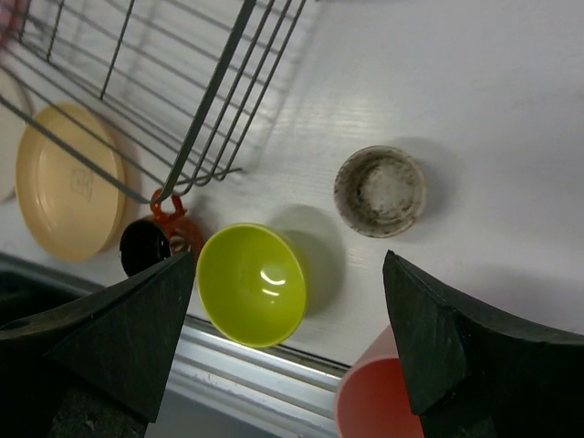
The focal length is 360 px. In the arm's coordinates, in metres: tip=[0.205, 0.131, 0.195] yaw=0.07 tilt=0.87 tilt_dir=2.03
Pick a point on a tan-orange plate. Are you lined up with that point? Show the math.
Tan-orange plate: pixel (71, 209)
Spot straight below the gripper: (377, 223)
Error right in the picture: about -0.412 m
Error up in the picture: about 0.000 m
Picture right, in the arm's axes = (cos(yaw), sin(yaw)) = (cos(0.07), sin(0.07)) = (0.998, 0.070)
Picture up, in the arm's axes = (-sin(yaw), cos(yaw)) = (-0.070, 0.998)
Move = error right * picture right + error up * picture up = -0.412 * (0.998, 0.070) + 0.000 * (-0.070, 0.998) = (-0.411, -0.029) m
New position = tip + move = (0.205, 0.131) + (-0.411, -0.029) = (-0.206, 0.102) m
Length of the move = sqrt((-0.411)^2 + (-0.029)^2) = 0.412 m
Lined up (within 0.02 m)? 0.412 >= 0.02, so no
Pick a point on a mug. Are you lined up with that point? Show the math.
Mug: pixel (155, 237)
Spot straight below the gripper: (377, 223)
Error right in the picture: about -0.224 m
Error up in the picture: about -0.022 m
Picture right, in the arm's axes = (cos(yaw), sin(yaw)) = (cos(0.07), sin(0.07)) = (0.998, 0.070)
Picture up, in the arm's axes = (-sin(yaw), cos(yaw)) = (-0.070, 0.998)
Move = error right * picture right + error up * picture up = -0.224 * (0.998, 0.070) + (-0.022) * (-0.070, 0.998) = (-0.222, -0.038) m
New position = tip + move = (0.205, 0.131) + (-0.222, -0.038) = (-0.017, 0.093) m
Length of the move = sqrt((-0.222)^2 + (-0.038)^2) = 0.225 m
Lined up (within 0.02 m)? 0.225 >= 0.02, so no
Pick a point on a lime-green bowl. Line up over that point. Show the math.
Lime-green bowl: pixel (252, 286)
Spot straight below the gripper: (377, 223)
Error right in the picture: about -0.124 m
Error up in the picture: about -0.069 m
Picture right, in the arm's axes = (cos(yaw), sin(yaw)) = (cos(0.07), sin(0.07)) = (0.998, 0.070)
Picture up, in the arm's axes = (-sin(yaw), cos(yaw)) = (-0.070, 0.998)
Move = error right * picture right + error up * picture up = -0.124 * (0.998, 0.070) + (-0.069) * (-0.070, 0.998) = (-0.119, -0.078) m
New position = tip + move = (0.205, 0.131) + (-0.119, -0.078) = (0.086, 0.053) m
Length of the move = sqrt((-0.119)^2 + (-0.078)^2) = 0.142 m
Lined up already (within 0.02 m)? 0.142 >= 0.02, so no
